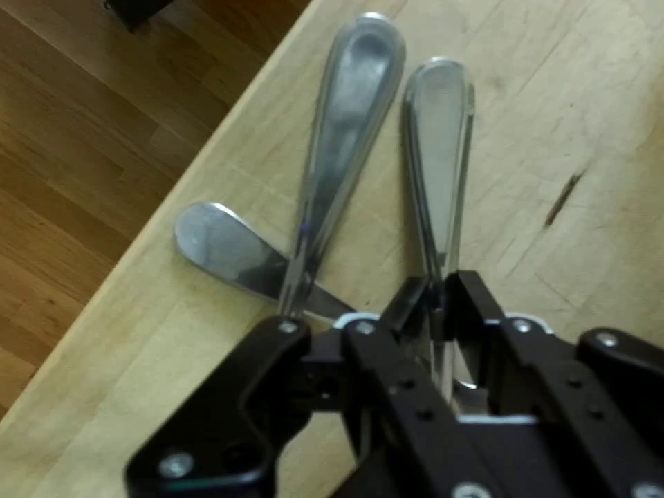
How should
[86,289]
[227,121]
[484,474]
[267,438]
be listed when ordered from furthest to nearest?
[86,289] → [227,121] → [267,438] → [484,474]

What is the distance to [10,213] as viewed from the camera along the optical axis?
1.017 meters

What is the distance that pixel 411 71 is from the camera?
0.519 feet

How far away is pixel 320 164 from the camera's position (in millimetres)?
160

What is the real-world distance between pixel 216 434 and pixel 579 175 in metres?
0.145

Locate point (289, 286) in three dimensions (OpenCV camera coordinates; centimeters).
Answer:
(-1.4, 1.2, 16.5)

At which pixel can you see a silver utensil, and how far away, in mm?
[440, 131], 160 mm

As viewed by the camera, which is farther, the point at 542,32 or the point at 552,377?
the point at 542,32

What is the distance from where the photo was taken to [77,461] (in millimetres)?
172

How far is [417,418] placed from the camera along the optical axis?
0.285 ft

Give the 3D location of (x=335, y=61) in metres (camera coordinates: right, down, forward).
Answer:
(0.001, -0.057, 0.155)

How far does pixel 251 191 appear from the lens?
16.0cm

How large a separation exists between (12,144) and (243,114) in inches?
40.70

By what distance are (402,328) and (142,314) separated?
8.8cm

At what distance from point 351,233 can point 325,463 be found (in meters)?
0.076

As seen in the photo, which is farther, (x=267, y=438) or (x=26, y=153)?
(x=26, y=153)

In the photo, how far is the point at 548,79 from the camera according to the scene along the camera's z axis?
0.537 ft

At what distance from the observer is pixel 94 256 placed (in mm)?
1048
